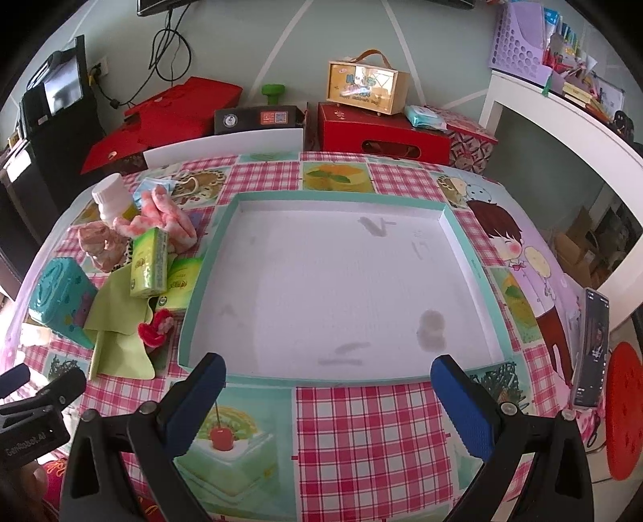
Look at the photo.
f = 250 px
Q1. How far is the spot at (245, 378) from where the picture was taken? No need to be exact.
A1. 7 in

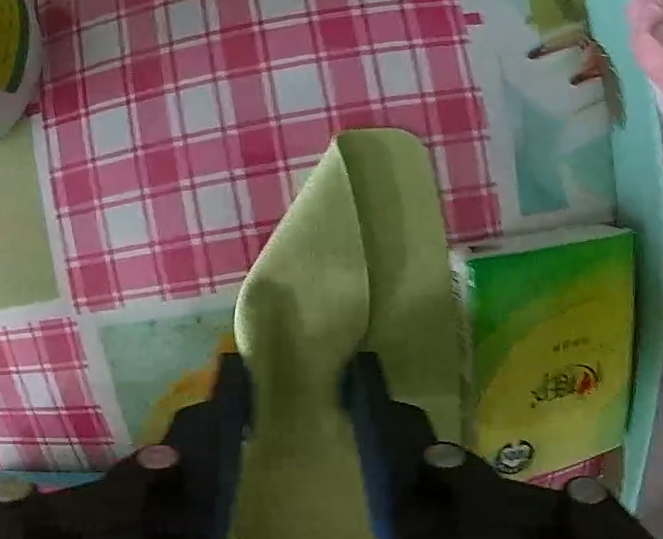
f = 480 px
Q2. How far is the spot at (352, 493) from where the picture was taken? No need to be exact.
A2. 5 in

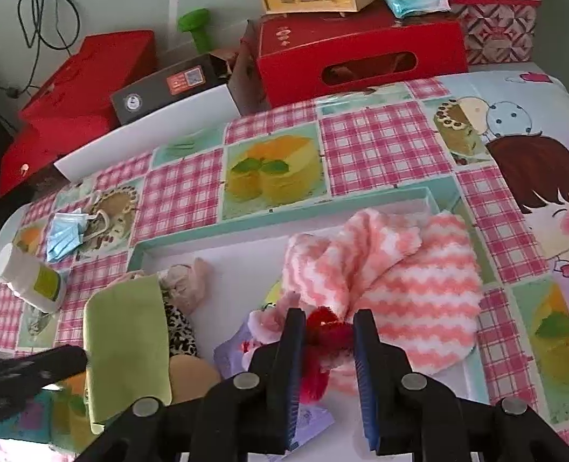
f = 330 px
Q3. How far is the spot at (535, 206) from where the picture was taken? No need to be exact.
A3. 9 in

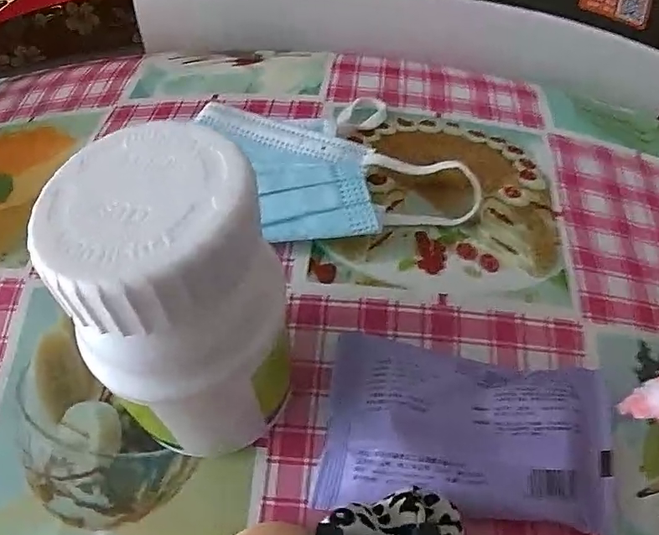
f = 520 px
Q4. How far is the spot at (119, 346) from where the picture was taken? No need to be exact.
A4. 4 in

